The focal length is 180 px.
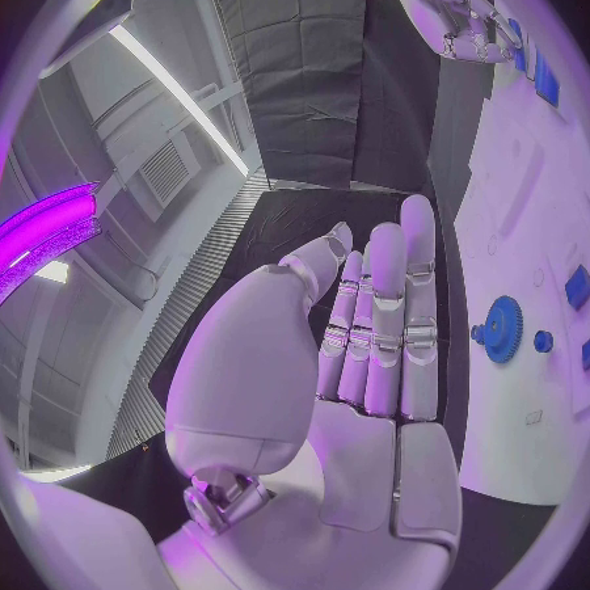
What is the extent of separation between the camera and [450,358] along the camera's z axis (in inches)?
9.34

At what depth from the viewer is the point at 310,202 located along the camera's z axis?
46.63 inches

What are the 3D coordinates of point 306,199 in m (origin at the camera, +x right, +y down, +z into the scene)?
(0.077, -0.545, 1.210)

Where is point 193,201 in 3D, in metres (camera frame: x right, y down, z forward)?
(-1.007, -0.739, 1.520)

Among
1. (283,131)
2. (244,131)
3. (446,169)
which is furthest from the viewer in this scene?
(244,131)

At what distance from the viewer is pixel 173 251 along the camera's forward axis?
49.59 inches

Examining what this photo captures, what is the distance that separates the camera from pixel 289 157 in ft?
3.926

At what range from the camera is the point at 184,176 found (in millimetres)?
1385

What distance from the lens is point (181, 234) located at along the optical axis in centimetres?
133.9

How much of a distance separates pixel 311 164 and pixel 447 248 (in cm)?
110.6

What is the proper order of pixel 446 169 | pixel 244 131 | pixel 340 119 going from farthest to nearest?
pixel 244 131 > pixel 340 119 > pixel 446 169

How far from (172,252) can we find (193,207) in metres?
0.446

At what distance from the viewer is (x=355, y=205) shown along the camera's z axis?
1.055 m

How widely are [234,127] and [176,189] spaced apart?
1421 mm

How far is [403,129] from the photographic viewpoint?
0.730 metres

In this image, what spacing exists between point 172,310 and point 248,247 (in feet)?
2.041

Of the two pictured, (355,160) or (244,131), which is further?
(244,131)

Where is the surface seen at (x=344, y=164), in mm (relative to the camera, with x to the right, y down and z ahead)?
(326, -705, 1057)

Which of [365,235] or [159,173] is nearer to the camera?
[365,235]

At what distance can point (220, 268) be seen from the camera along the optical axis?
110.4 cm

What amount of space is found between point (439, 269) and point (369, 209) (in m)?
0.513

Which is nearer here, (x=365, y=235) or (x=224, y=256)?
(x=365, y=235)

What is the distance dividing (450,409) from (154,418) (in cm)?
124.4
